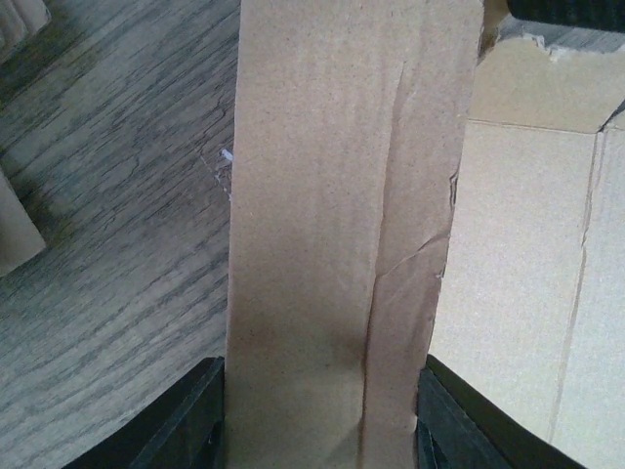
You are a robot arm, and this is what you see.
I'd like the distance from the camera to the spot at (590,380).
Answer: The estimated depth of the spot at (590,380) from the camera is 18.9 centimetres.
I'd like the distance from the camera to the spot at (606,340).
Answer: The estimated depth of the spot at (606,340) from the camera is 18.8 centimetres.
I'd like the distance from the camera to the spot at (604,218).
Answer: The estimated depth of the spot at (604,218) from the camera is 17.9 centimetres.
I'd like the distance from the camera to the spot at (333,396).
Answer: The estimated depth of the spot at (333,396) from the camera is 8.6 centimetres.
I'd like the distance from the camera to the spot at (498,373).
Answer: The estimated depth of the spot at (498,373) from the camera is 18.7 centimetres.
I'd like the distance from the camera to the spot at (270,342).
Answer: The estimated depth of the spot at (270,342) from the camera is 8.3 centimetres.
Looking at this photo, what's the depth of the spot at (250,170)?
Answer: Judging by eye, the spot at (250,170) is 7.9 centimetres from the camera.
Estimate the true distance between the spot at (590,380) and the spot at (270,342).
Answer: Going straight from the spot at (590,380) to the spot at (270,342) covers 18.8 centimetres.
